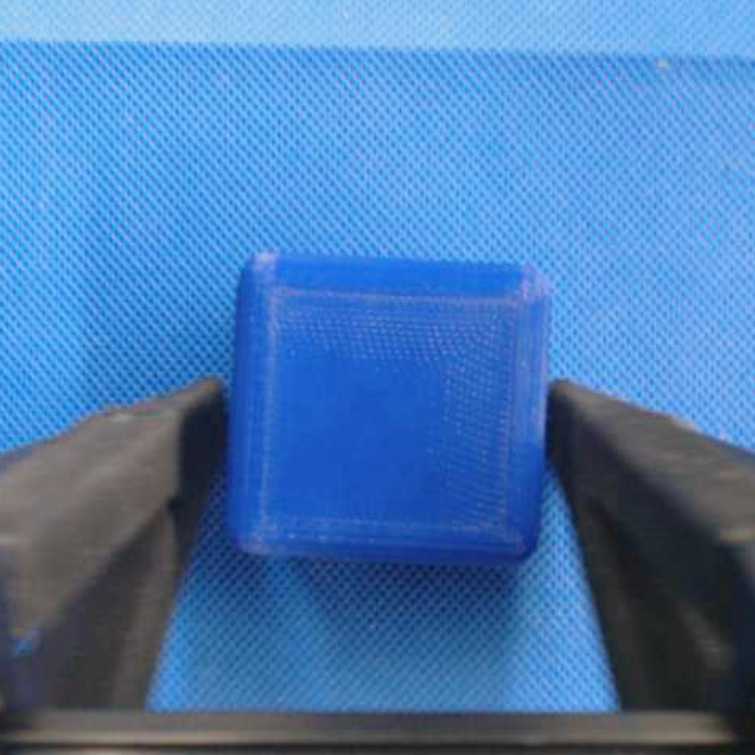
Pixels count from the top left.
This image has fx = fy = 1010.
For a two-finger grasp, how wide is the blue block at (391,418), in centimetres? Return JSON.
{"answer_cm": 4.3}
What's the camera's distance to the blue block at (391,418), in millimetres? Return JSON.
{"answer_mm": 137}
